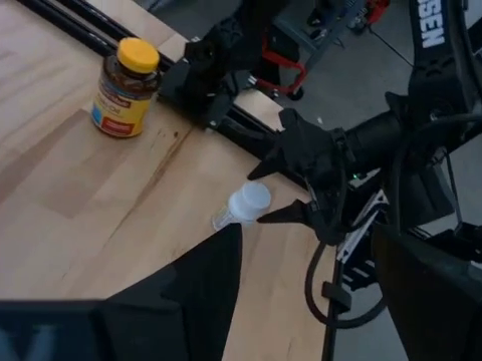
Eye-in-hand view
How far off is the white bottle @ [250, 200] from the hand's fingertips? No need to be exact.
0.32 meters

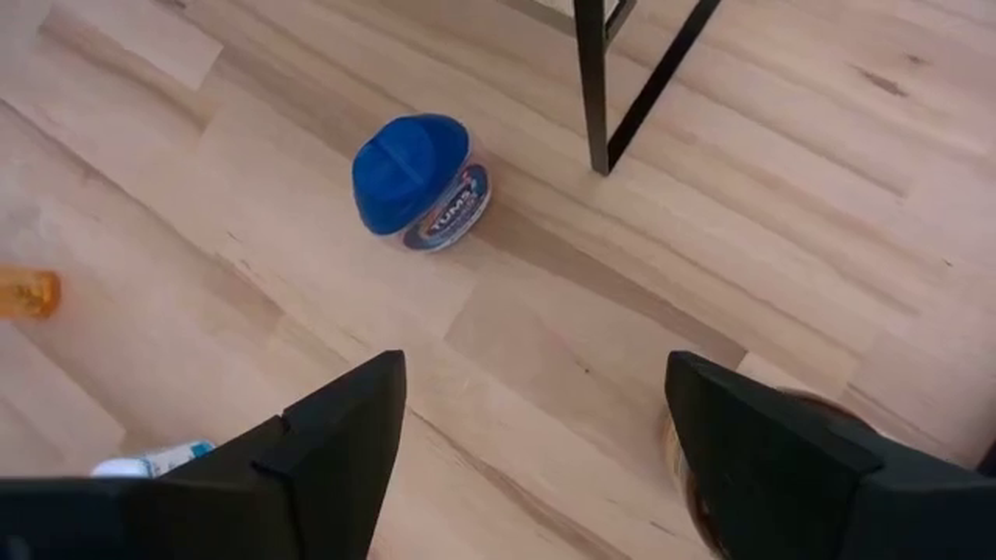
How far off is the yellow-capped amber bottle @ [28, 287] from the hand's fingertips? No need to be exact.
0.44 meters

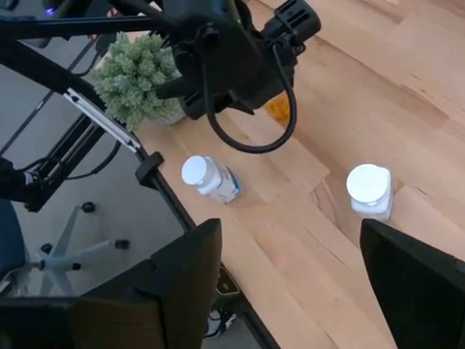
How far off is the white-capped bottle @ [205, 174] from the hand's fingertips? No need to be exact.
0.30 meters

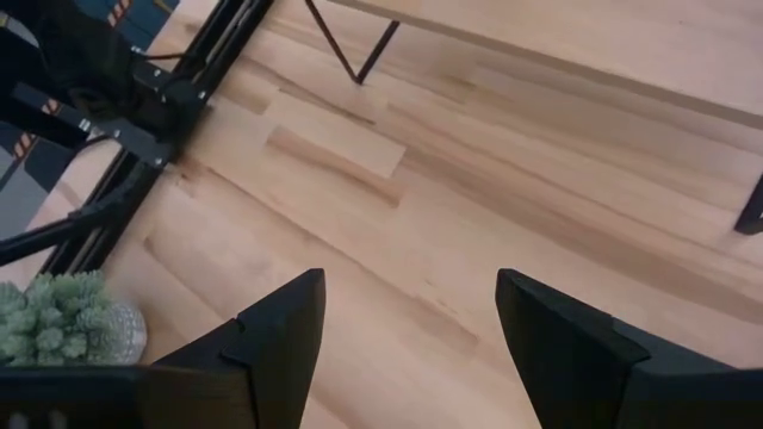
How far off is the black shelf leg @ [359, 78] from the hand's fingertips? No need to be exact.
0.41 meters

